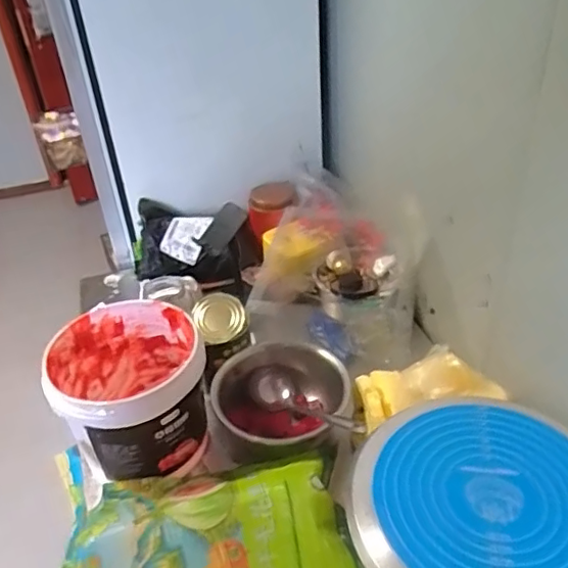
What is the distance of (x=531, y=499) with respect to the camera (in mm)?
609

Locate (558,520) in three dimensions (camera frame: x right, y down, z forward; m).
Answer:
(0.278, 0.240, 0.586)

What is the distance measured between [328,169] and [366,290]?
397mm

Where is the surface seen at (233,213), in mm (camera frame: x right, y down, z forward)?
(-92, -129, 1054)

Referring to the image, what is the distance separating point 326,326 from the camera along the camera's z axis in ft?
3.306

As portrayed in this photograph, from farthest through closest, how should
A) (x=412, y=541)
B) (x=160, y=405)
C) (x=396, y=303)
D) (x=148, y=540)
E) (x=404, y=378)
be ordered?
1. (x=396, y=303)
2. (x=404, y=378)
3. (x=160, y=405)
4. (x=148, y=540)
5. (x=412, y=541)

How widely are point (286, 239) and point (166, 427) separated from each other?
1.578 ft

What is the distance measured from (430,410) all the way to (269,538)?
246 mm

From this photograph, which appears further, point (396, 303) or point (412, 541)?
point (396, 303)

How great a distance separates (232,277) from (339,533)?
61.9cm

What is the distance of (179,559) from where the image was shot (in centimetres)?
62.8

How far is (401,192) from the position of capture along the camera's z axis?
1.057 metres

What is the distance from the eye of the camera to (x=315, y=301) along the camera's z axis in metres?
1.027

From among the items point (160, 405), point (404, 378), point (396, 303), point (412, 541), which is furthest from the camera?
point (396, 303)

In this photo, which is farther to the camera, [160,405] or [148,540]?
[160,405]

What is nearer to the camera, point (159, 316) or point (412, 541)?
point (412, 541)

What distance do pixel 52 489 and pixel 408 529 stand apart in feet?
6.454

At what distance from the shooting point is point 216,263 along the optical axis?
117.0 centimetres

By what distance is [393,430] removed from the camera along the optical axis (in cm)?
69.5

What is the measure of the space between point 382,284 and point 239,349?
305mm

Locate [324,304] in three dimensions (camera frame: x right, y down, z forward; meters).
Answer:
(0.070, 0.036, 1.003)

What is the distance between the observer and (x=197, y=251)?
3.817 feet

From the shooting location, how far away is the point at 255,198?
1.215 metres
